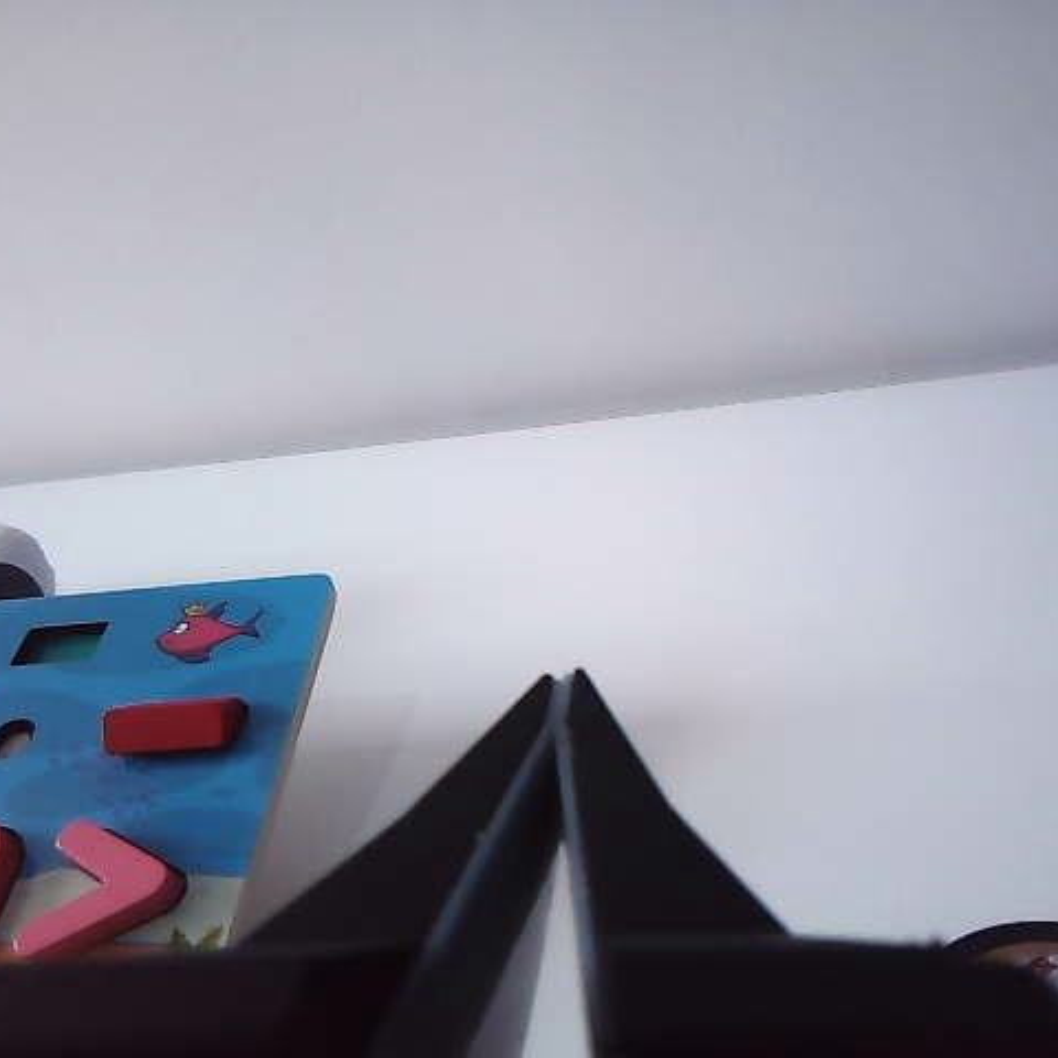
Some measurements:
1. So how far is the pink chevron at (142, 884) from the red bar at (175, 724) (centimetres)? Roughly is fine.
4 centimetres
